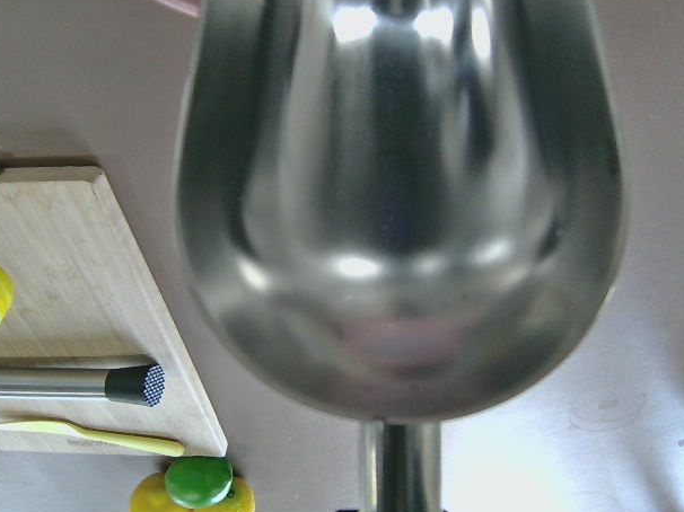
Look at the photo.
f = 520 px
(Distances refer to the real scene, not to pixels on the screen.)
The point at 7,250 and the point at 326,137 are 12.3in apart.
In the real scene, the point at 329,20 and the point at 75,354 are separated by 15.2in, point to point.
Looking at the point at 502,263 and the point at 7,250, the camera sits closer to the point at 502,263.
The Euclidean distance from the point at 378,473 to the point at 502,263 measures 2.0in.
